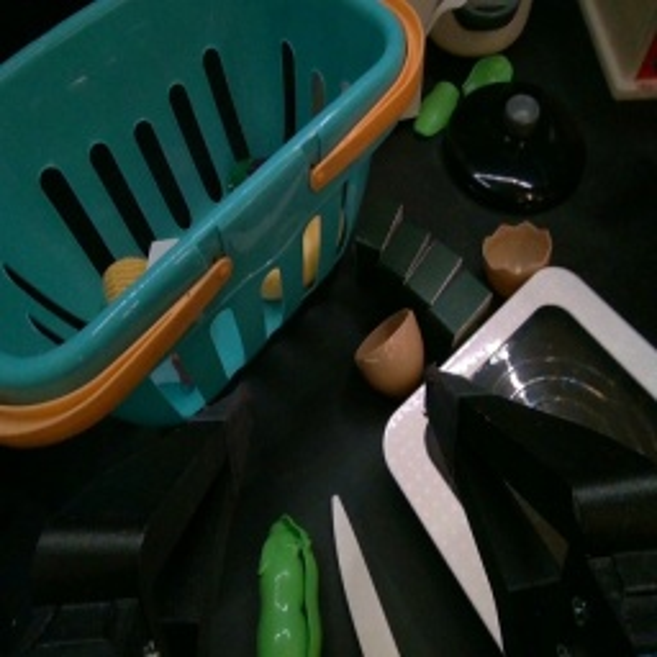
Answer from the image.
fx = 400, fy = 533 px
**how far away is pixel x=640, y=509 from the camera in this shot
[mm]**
It's roughly 72 mm from the lens.

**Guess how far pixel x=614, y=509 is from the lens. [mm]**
Around 72 mm.

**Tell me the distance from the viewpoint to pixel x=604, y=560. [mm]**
It's 71 mm away.

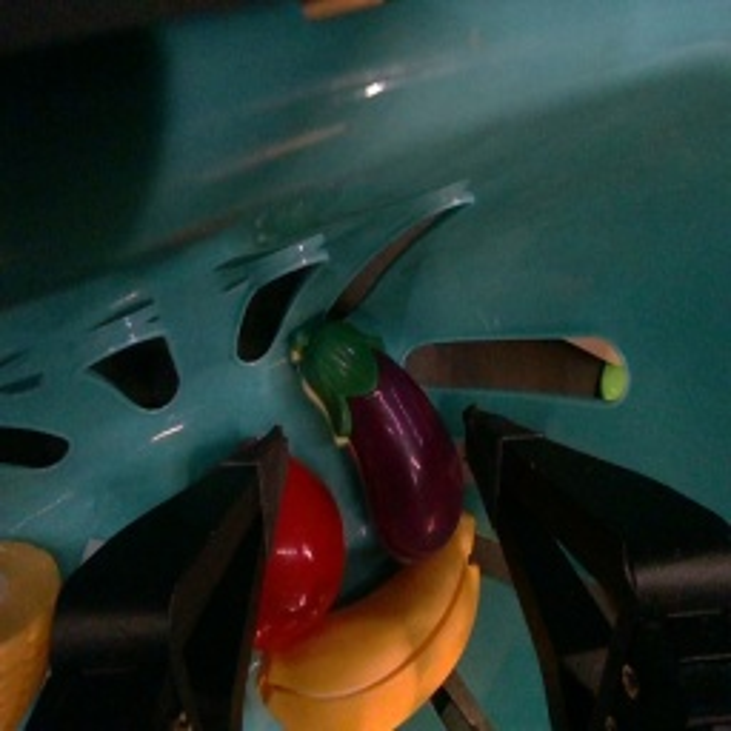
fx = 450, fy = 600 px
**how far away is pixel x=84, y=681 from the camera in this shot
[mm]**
It's roughly 68 mm from the lens.

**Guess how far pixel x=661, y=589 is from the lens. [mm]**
Around 71 mm.

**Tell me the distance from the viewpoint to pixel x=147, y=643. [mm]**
It's 68 mm away.

